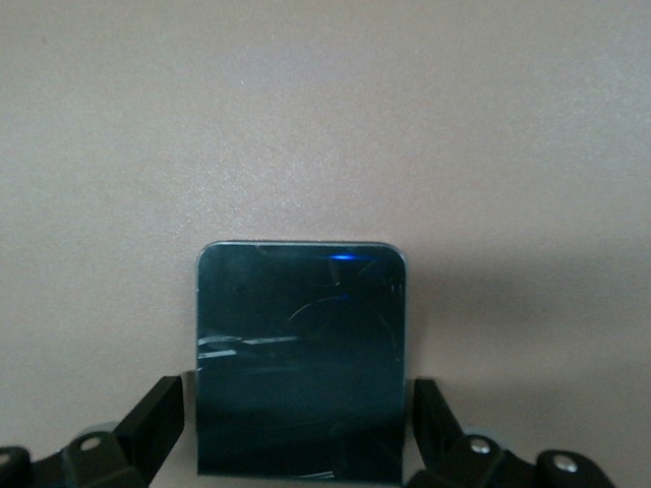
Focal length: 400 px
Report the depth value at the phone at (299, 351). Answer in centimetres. Roughly 13.4cm.
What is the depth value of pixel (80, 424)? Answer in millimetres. The depth is 155mm.
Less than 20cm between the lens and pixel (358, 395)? yes
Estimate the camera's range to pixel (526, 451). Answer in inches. Around 5.6in.
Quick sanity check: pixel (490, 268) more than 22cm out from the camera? no
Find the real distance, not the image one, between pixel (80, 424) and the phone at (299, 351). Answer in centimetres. Just about 9.8cm.
